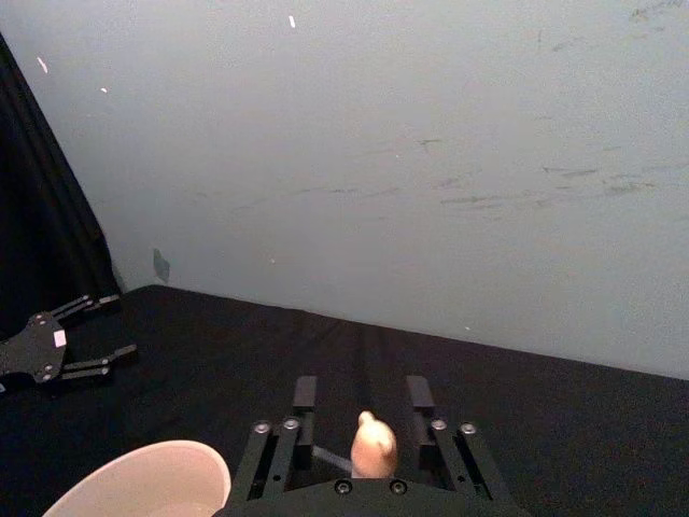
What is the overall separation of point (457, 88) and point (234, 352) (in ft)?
1.330

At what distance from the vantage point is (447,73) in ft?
1.201

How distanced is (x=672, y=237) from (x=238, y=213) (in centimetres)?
50.6

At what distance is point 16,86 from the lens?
83.3 cm

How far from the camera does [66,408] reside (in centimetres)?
52.0

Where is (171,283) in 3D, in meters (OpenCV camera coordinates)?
(-0.339, 0.050, 0.844)

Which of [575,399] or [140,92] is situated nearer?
[575,399]

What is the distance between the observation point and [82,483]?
0.286 meters

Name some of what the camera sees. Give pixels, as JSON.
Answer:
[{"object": "spoon", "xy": [332, 458]}]

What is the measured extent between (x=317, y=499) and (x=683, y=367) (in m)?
0.390

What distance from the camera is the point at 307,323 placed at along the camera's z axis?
0.579 metres

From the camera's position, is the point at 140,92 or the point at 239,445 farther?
the point at 140,92

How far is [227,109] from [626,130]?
437 mm

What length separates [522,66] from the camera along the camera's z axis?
33.0cm

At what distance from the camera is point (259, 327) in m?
0.597

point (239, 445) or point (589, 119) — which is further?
point (239, 445)

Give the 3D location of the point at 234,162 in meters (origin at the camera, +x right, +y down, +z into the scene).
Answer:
(-0.147, -0.133, 0.580)

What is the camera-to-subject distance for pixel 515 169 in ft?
1.202
